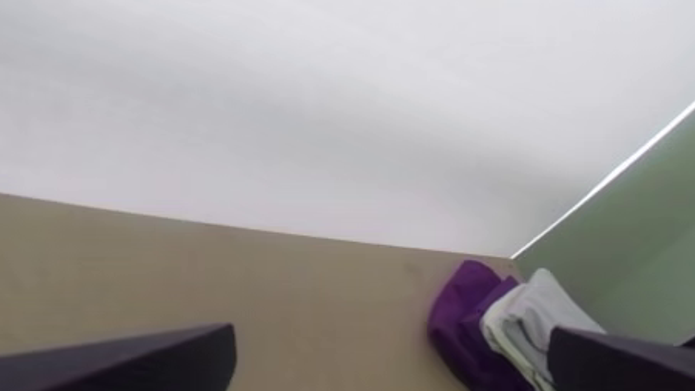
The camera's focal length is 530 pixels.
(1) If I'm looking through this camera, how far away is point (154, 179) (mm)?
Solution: About 688 mm
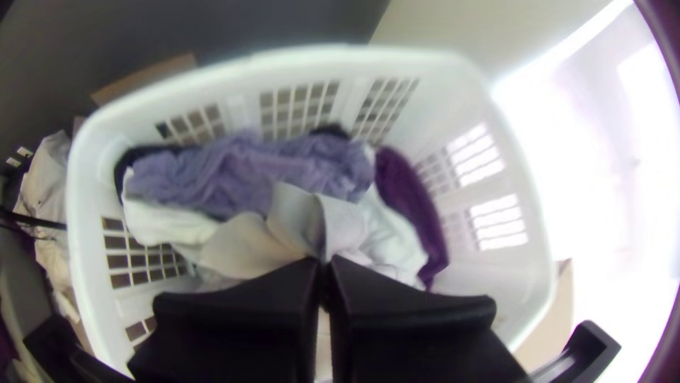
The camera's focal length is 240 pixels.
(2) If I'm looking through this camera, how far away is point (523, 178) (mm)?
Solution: About 270 mm
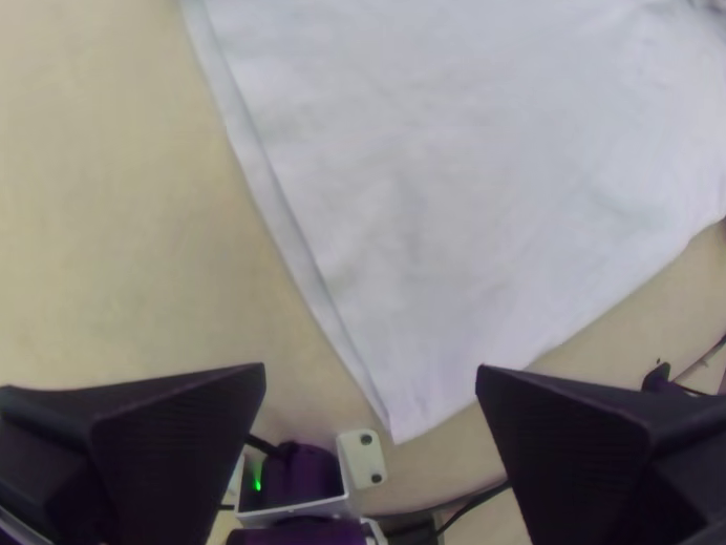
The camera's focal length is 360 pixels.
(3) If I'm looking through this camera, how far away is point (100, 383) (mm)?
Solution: About 185 mm
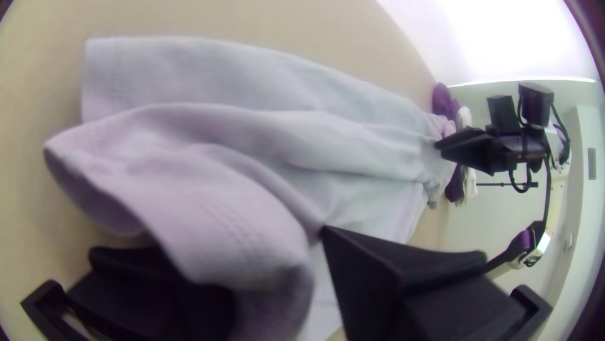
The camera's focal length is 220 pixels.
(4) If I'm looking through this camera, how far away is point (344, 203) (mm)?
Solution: About 138 mm
